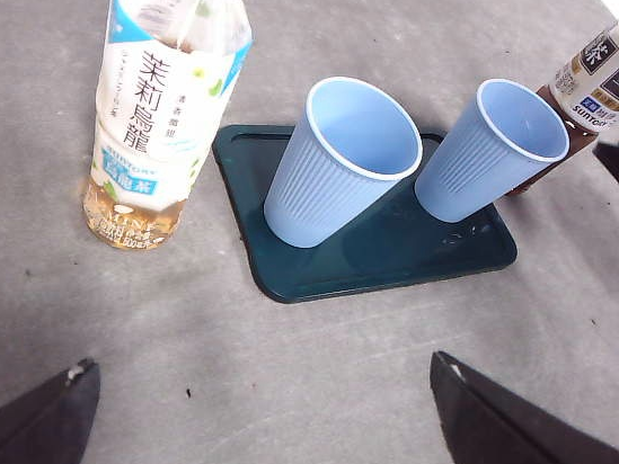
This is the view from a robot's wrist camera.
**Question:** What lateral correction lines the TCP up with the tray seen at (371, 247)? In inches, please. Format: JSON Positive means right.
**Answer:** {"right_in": 3}

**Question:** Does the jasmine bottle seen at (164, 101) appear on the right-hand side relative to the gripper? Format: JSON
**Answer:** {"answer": false}

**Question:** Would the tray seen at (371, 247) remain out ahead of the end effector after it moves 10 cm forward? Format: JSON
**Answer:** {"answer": true}

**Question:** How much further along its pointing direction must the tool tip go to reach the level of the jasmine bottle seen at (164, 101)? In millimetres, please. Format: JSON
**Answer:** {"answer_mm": 135}

